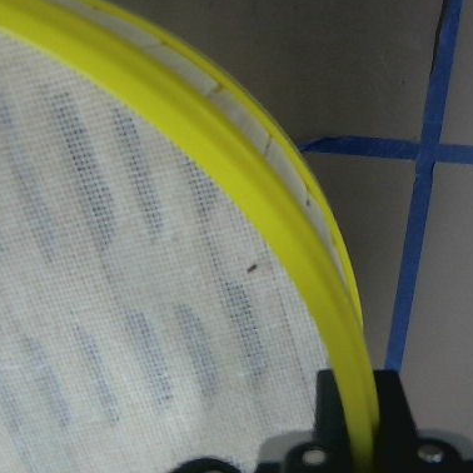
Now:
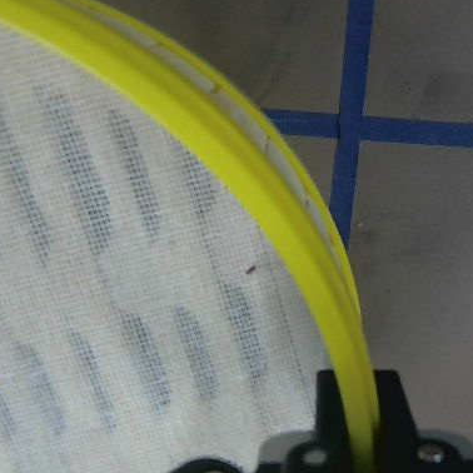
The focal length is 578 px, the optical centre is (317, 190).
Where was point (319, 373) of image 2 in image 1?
moved
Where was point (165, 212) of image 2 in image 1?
moved
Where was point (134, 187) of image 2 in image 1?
moved
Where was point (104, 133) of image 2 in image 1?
moved
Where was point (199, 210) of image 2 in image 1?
moved
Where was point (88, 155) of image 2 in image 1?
moved
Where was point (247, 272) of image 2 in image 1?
moved
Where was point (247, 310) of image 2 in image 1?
moved
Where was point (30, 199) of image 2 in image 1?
moved
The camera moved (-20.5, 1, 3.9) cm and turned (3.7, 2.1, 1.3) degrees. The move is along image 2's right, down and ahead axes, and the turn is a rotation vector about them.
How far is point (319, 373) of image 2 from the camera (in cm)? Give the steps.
Same point in image 1: it moved, so can't triangulate
Depth by eye ≈ 15.4 cm
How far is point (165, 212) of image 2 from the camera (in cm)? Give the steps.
Same point in image 1: it moved, so can't triangulate
Depth by eye ≈ 15.1 cm
